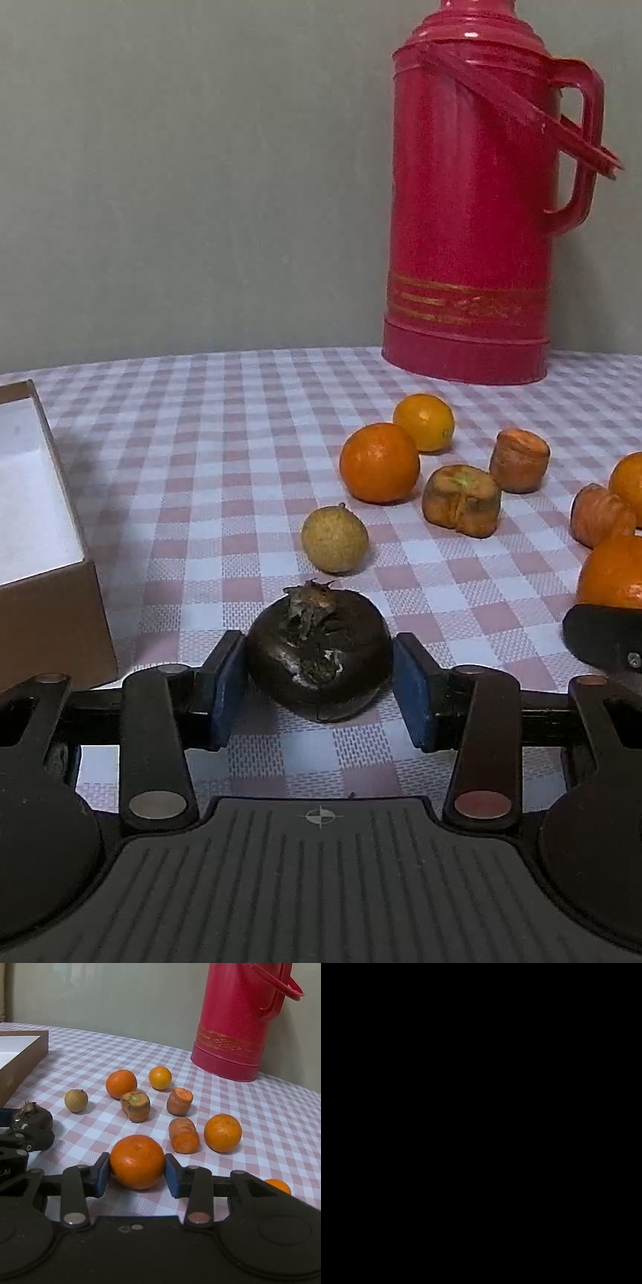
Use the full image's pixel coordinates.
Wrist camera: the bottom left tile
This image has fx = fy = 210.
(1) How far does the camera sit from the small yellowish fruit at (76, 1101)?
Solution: Around 222 millimeters.
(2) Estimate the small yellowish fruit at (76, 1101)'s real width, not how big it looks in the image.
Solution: roughly 27 millimeters
